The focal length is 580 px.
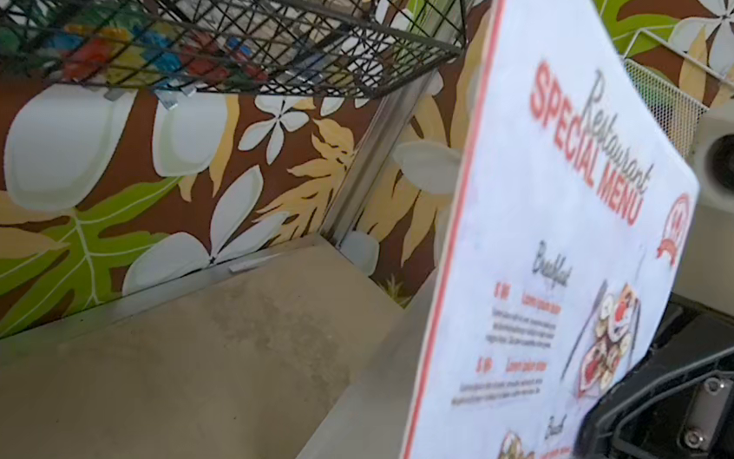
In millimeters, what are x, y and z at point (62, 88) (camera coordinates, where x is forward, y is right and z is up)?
(403, -182, 76)

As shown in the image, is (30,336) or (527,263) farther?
(30,336)

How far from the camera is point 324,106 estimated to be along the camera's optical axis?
2.171 ft

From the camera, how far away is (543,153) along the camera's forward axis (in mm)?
90

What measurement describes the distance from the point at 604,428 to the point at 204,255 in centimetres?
53.6

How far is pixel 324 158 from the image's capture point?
2.409 feet

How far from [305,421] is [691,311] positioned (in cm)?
38.0

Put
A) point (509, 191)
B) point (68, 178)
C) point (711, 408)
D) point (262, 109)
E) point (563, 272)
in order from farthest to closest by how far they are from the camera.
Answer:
point (262, 109), point (68, 178), point (711, 408), point (563, 272), point (509, 191)

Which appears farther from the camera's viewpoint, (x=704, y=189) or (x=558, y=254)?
(x=704, y=189)

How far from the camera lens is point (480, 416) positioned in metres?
0.096

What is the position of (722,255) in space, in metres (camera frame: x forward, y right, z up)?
(0.212, 0.139, -0.009)

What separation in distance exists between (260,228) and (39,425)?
33.9 cm

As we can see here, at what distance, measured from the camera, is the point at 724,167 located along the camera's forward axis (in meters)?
0.199

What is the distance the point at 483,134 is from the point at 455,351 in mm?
29

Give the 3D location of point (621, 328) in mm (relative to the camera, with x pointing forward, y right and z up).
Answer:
(156, 73, -26)

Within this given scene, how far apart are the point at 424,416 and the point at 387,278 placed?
771 mm

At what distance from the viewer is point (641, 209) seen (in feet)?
0.443

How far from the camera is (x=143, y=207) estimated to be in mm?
523

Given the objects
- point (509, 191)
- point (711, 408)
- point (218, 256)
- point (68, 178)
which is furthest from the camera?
point (218, 256)

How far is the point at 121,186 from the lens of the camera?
0.488 meters

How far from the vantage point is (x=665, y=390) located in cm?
18.2

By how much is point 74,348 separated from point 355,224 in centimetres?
44.8

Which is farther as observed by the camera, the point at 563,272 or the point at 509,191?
the point at 563,272
